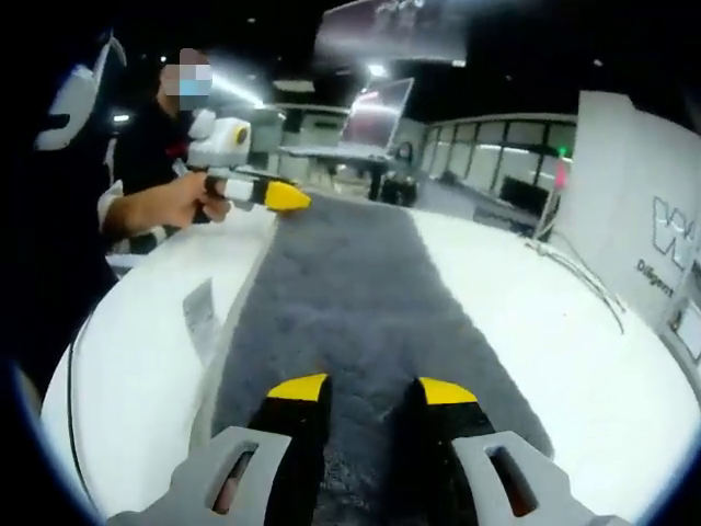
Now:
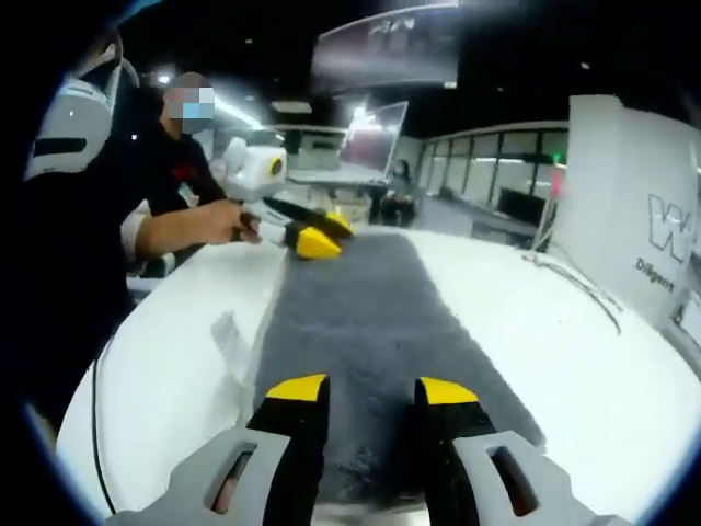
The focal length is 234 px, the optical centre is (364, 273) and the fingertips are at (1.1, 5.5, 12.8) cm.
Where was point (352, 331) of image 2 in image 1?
[342, 315]
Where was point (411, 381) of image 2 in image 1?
[408, 378]
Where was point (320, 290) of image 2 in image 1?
[306, 268]
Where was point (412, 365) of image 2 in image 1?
[409, 356]
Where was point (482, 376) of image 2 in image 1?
[485, 370]
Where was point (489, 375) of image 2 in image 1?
[493, 370]
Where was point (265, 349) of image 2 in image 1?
[240, 331]
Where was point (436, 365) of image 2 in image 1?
[435, 357]
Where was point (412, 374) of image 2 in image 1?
[409, 366]
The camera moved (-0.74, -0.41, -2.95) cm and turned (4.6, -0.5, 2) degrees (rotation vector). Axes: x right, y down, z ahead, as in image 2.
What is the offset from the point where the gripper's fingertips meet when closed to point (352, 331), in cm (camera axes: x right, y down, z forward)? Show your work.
Same point in image 1: (342, 315)
Lens distortion: small
With the camera's turn undone = (342, 315) rotated by (-4.6, 0.5, -2) degrees = (346, 335)
Parallax in x = 346 - 352 = -6 px, too small to triangulate
Estimated depth ≈ 17.5 cm
Right of the camera ≈ -0.9 cm
Down from the camera ≈ 4.5 cm
Offset = (right, down, depth) - fingertips = (-0.9, 4.5, 17.5) - (1.1, 5.5, 12.8) = (-2.0, -1.0, 4.7) cm
If I closed now, would that point be between the fingertips? no
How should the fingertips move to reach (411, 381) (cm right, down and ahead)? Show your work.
Same point in image 1: (408, 378)
Lens distortion: too large to triangulate
Estimated depth ≈ 13.7 cm
Right of the camera ≈ 3.0 cm
Down from the camera ≈ 7.0 cm
Offset = (right, down, depth) - fingertips = (3.0, 7.0, 13.7) - (1.1, 5.5, 12.8) = (1.9, 1.5, 0.9) cm
If I closed now, would that point be between the fingertips? maybe
